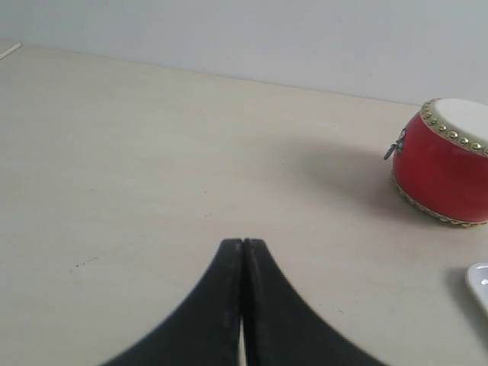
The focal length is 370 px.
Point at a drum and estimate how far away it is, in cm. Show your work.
Location: (446, 164)
Edges: (435, 99), (435, 218)
Span in pixels = 218 - 99 = 119 px
Actual span: about 13.6 cm
Depth = focal length * actual span / span in pixels = 370 * 13.6 / 119 = 42.3 cm
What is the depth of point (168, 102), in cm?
56.9
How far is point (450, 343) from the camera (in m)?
0.307
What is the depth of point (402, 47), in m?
0.643
